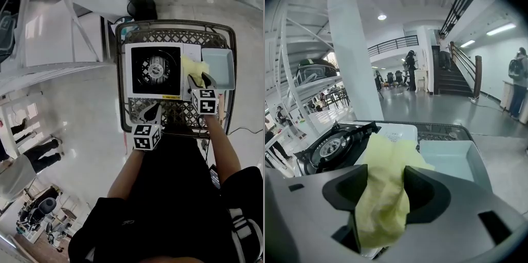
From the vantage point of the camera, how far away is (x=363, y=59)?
0.52m

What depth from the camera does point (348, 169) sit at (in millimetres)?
65

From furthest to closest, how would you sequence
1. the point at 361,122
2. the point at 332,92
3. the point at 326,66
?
1. the point at 332,92
2. the point at 326,66
3. the point at 361,122

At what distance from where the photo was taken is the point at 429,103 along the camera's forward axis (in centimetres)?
191.4

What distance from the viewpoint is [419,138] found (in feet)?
0.96

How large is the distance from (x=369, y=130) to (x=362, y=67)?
2.385 ft

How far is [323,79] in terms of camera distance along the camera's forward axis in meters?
0.41

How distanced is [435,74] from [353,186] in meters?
2.63

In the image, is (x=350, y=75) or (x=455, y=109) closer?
(x=350, y=75)

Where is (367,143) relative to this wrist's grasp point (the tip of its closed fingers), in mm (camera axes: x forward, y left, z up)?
(60, 44, 23)

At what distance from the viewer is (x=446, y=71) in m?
2.09

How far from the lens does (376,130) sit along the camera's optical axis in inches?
7.77

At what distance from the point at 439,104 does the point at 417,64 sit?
1.83 meters

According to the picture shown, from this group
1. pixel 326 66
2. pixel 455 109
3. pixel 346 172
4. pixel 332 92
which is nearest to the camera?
pixel 346 172

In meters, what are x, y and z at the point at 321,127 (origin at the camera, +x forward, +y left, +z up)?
(0.579, 0.765, 0.039)

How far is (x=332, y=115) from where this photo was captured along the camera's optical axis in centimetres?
78.9

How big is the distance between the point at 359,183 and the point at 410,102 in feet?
7.54

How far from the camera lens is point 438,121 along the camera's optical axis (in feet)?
4.44

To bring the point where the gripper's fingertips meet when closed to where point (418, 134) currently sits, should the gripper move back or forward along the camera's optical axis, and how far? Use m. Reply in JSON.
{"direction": "forward", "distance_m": 0.201}

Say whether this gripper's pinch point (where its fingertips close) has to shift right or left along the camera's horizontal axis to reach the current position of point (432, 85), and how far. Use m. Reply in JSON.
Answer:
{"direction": "right", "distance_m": 1.102}

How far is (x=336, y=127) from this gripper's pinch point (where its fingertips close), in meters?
0.24

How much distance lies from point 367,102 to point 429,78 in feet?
7.29

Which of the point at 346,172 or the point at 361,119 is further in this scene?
the point at 361,119

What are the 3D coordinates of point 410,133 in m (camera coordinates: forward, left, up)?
(0.176, -0.031, -0.004)

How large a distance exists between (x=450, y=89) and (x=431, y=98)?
0.74m

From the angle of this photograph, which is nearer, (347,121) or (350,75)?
(347,121)

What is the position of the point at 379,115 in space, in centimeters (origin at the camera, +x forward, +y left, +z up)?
(92.8, 20.4, 19.4)
